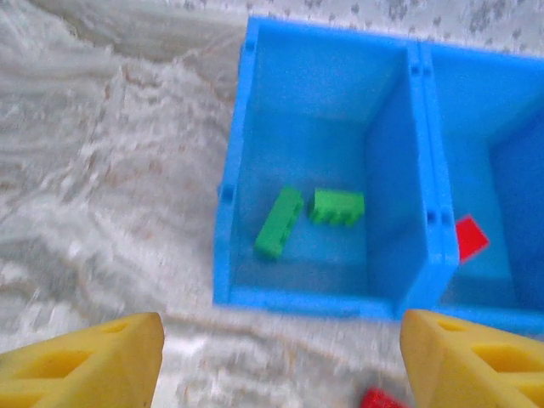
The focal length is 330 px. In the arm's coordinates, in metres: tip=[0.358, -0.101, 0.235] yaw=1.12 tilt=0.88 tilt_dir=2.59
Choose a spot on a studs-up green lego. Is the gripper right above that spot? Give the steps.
Studs-up green lego: at (274, 233)
Going straight down, the gripper lands at: (250, 348)
Offset right in the image: about 0.017 m
Offset up in the image: about 0.094 m
Image right, in the arm's axes = (cos(yaw), sin(yaw)) = (cos(1.12), sin(1.12)) = (0.436, 0.900)
Image up, in the arm's axes = (-sin(yaw), cos(yaw)) = (-0.900, 0.436)
Move = offset right * image right + offset up * image up = 0.017 * (0.436, 0.900) + 0.094 * (-0.900, 0.436) = (-0.077, 0.056) m
Target = tip + move = (0.358, -0.101) + (-0.077, 0.056) = (0.281, -0.045) m
Length of the move = sqrt((-0.077)^2 + 0.056^2) = 0.095 m
Lined up (within 0.02 m)? 0.095 >= 0.02, so no
